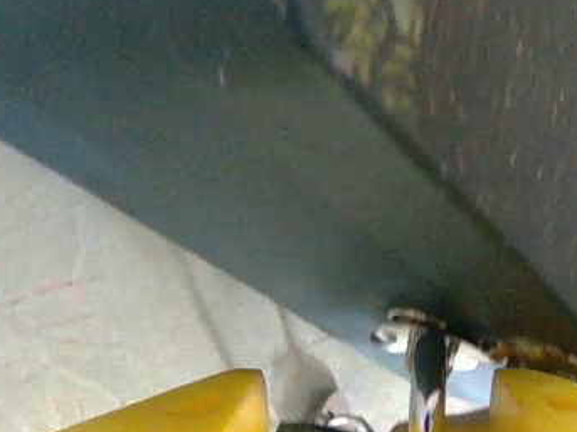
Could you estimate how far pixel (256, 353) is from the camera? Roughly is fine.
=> About 16 cm
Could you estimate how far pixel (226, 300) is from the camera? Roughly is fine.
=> About 15 cm
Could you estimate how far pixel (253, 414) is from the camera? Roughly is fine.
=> About 8 cm
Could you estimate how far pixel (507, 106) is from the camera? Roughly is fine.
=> About 7 cm
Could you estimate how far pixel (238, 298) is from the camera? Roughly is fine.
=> About 15 cm
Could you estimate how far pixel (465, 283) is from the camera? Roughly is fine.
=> About 8 cm
